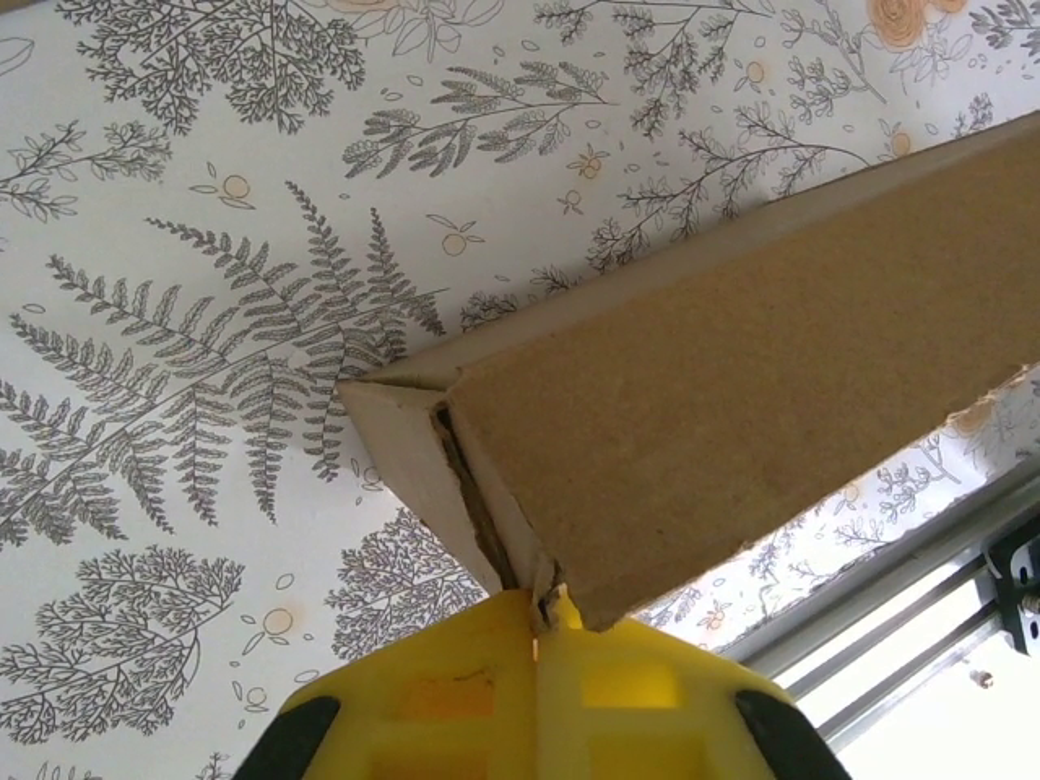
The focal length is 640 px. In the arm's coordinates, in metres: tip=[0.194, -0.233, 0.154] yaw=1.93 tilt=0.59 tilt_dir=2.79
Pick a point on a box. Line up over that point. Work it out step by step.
Box: pixel (602, 442)
Spot straight below the gripper: (378, 487)
Offset right in the picture ≈ 0.006 m
Offset up in the picture ≈ 0.028 m
Picture right, in the arm's axes = (cos(yaw), sin(yaw)) = (cos(1.93), sin(1.93)) = (-0.352, 0.936)
Picture up, in the arm's axes = (-sin(yaw), cos(yaw)) = (-0.936, -0.352)
Move = offset right · picture right + offset up · picture up = 0.006 · (-0.352, 0.936) + 0.028 · (-0.936, -0.352) = (-0.028, -0.004) m
Goal = tip + move = (0.194, -0.233) + (-0.028, -0.004) = (0.166, -0.237) m
Distance to move = √((-0.028)² + (-0.004)²) = 0.028 m
Already lined up (within 0.02 m)? 0.028 ≥ 0.02, so no
